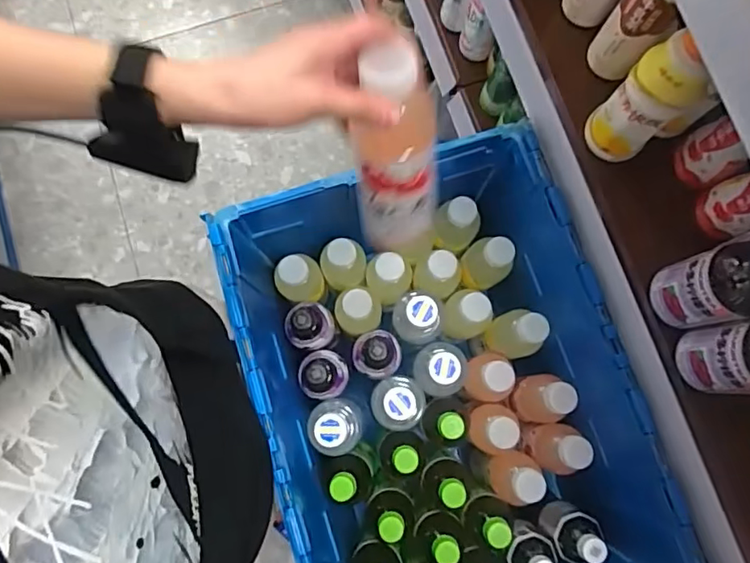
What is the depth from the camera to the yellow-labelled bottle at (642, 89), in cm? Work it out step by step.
Opposite edges: (586, 145), (699, 53)
Physical span across the view ≈ 15.0 cm
Apparent span = √((699 - 586)² + (145 - 53)²) = 146 px
Focal length ≈ 550 px
Depth = focal length × physical span / apparent span = 550 × 15.0 / 146 = 56.5 cm
